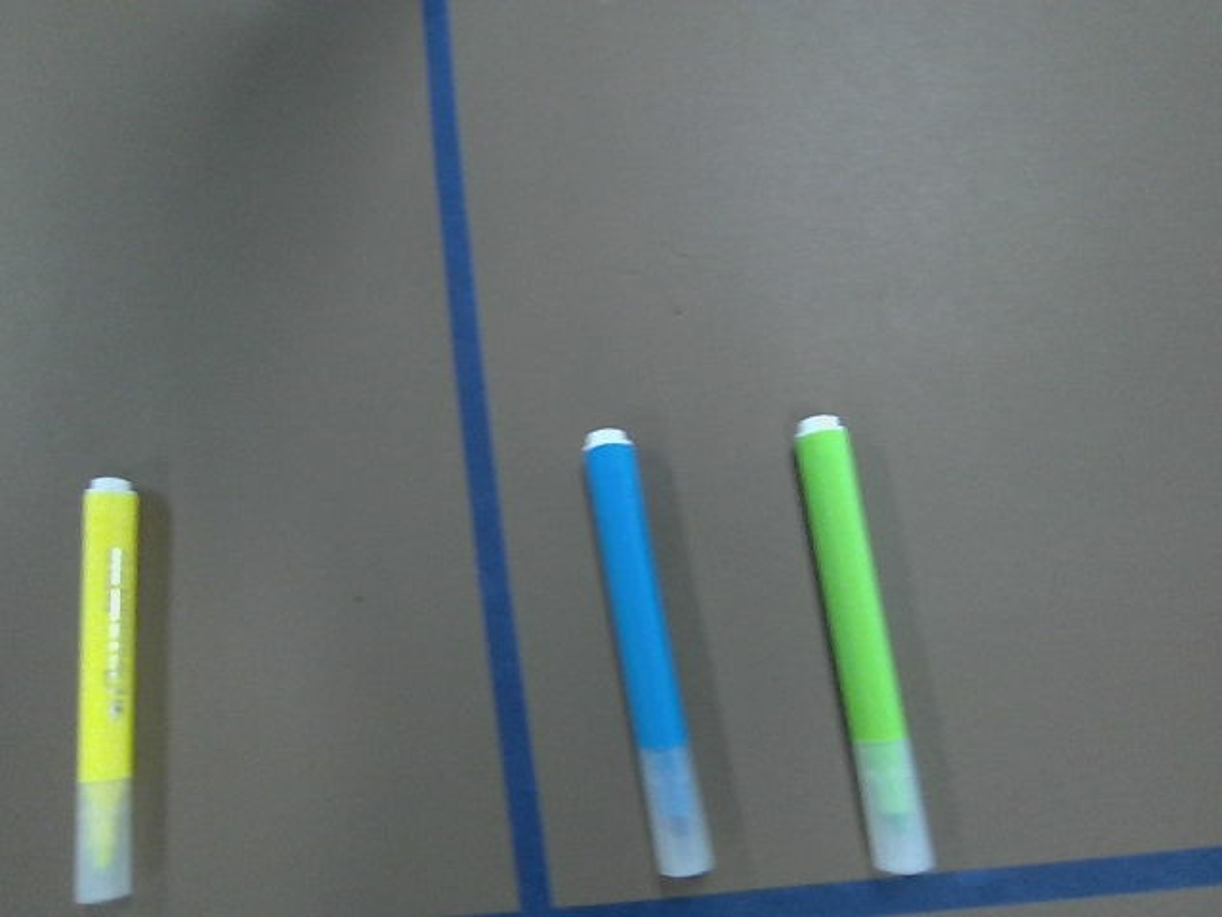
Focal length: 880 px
(1) Picture this frame reflected across its horizontal center line. On which side of the lime-green pen at 892,807, right or left, does the sky-blue pen at 652,686 land?
A. right B. left
Solution: B
(2) Which should a helper touch first if told to work through the objects from right to left in this photo, the lime-green pen at 892,807 or the sky-blue pen at 652,686?
A. the sky-blue pen B. the lime-green pen
Solution: B
